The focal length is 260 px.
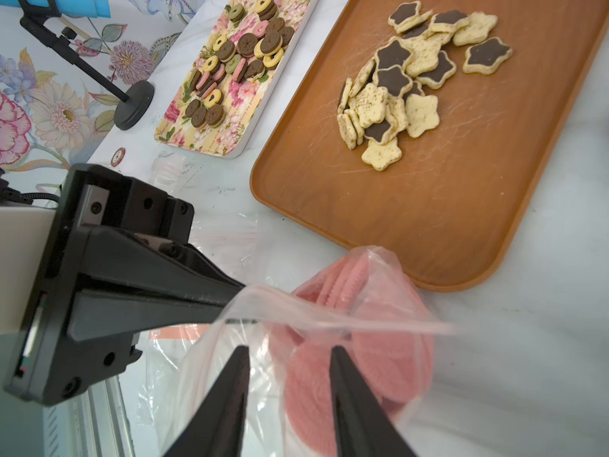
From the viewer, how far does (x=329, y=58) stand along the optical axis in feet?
0.96

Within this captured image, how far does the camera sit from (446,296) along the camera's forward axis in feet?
0.56

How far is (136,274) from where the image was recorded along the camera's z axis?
0.10m

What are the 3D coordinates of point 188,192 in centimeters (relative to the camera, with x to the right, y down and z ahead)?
(-15.8, -4.6, 33.6)

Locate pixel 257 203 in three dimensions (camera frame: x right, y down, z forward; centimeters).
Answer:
(-5.2, -2.6, 27.2)

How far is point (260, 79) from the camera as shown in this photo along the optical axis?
0.34 metres

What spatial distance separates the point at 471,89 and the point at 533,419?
0.20m

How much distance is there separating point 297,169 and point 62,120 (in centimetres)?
62.2

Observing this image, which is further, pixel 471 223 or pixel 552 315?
pixel 471 223

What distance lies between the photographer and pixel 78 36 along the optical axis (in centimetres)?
48.3

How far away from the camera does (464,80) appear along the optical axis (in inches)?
8.33

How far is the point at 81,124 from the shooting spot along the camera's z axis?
55.5 centimetres

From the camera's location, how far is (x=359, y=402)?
0.230 ft

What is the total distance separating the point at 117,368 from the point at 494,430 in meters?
0.20

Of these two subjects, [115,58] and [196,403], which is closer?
[196,403]

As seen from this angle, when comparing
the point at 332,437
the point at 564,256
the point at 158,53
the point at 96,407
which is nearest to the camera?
the point at 332,437

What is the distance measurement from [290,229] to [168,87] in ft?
1.44
